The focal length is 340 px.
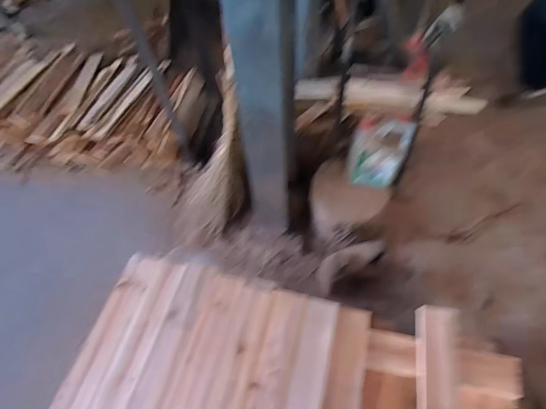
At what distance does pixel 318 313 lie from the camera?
2.762ft

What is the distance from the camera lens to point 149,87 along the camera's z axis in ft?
5.139

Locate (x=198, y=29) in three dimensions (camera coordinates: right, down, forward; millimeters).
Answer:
(-321, -759, 1505)

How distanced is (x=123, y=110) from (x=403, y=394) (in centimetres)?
146.5

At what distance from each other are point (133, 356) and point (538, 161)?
1674mm

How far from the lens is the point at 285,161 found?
1.080m

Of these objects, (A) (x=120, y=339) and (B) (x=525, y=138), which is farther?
(B) (x=525, y=138)

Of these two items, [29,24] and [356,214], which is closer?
[356,214]

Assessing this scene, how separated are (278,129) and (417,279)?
831mm

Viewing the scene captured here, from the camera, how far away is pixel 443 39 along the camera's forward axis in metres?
1.708

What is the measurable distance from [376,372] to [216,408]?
1.241 ft

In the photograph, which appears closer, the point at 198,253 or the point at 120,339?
the point at 120,339

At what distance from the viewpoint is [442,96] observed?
3.804 feet

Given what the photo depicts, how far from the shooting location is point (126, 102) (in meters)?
1.535

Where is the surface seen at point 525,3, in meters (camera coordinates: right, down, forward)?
(1.106, -0.882, 1.488)

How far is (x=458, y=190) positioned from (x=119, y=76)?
1.627 m

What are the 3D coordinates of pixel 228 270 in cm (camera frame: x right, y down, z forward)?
(-18.1, 26.9, 139.9)

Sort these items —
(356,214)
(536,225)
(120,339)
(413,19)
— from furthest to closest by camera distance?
(413,19) > (536,225) > (356,214) > (120,339)

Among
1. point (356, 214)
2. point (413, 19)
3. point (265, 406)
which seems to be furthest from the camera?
point (413, 19)

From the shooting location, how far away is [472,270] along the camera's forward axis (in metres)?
1.340

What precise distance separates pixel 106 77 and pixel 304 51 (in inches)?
37.52

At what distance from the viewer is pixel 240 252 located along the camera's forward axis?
4.644ft

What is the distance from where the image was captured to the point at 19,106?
1442mm
